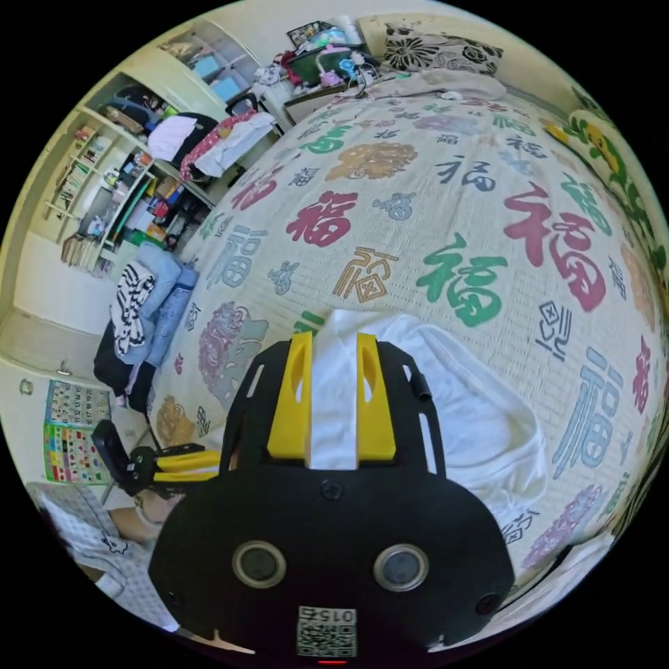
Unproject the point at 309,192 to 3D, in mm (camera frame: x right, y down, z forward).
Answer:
(-44, -274, 309)

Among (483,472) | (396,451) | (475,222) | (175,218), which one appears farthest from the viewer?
(175,218)

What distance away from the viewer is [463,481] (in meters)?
0.137

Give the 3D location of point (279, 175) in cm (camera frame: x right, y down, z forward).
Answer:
(-13.1, -39.7, 37.0)

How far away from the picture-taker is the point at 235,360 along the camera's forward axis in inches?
10.99

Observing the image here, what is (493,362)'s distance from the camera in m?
0.152

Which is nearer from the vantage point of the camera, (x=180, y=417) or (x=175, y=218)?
(x=180, y=417)

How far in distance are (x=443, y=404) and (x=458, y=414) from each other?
1.8 centimetres

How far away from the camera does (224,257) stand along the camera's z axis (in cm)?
36.1

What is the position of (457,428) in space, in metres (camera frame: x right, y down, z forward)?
(0.118, 0.086, 0.153)

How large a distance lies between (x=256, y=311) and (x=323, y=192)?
0.242 meters

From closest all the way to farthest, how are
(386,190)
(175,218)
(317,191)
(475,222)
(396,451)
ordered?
(396,451), (475,222), (386,190), (317,191), (175,218)

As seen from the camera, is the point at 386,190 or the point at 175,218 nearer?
the point at 386,190

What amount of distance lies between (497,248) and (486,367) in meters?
0.142

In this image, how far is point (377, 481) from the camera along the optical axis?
1.81 inches

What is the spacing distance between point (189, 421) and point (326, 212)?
18.30 inches

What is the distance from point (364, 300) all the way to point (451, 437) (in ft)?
0.561

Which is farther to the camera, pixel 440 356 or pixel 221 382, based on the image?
pixel 221 382

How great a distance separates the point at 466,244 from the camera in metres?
0.183

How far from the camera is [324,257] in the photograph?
25.7cm

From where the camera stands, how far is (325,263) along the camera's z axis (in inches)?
9.97

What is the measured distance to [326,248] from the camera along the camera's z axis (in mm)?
260

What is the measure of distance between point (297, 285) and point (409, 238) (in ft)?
0.523
